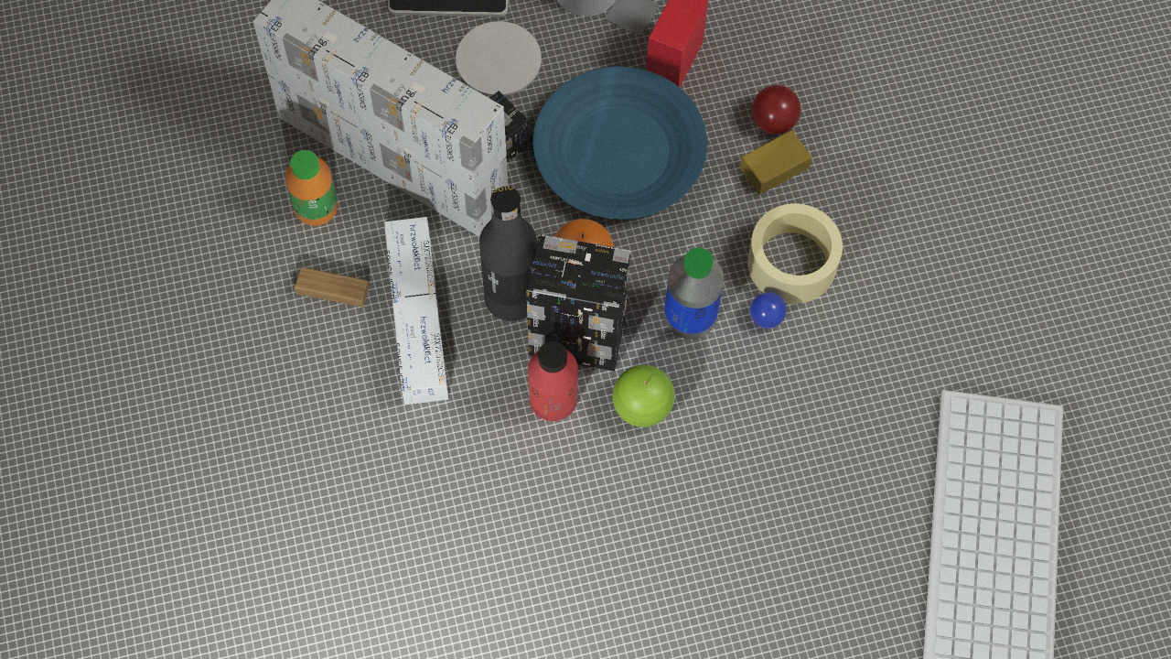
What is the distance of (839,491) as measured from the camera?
6.485 ft

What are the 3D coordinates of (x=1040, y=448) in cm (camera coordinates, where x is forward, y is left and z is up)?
(198.1, -48.4, -12.7)

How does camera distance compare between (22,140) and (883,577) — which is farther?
(22,140)

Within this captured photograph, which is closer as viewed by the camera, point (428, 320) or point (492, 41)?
point (428, 320)

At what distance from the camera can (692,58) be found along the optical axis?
7.138ft

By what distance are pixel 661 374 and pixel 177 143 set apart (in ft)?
2.069

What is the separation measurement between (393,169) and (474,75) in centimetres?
17.4

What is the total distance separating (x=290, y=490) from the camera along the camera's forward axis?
197.1cm

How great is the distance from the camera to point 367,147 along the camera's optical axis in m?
2.070

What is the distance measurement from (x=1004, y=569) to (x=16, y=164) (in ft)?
3.882

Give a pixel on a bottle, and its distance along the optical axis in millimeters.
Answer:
[311, 189], 2027 millimeters

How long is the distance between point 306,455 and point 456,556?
0.648ft

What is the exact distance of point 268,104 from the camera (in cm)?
215.9

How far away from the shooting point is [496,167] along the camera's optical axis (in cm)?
201.6

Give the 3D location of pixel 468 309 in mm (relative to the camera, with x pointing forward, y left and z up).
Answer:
(2057, 129, 22)

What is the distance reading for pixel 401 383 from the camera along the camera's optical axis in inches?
77.88

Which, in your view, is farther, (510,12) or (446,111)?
(510,12)

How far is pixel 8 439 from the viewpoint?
78.35 inches
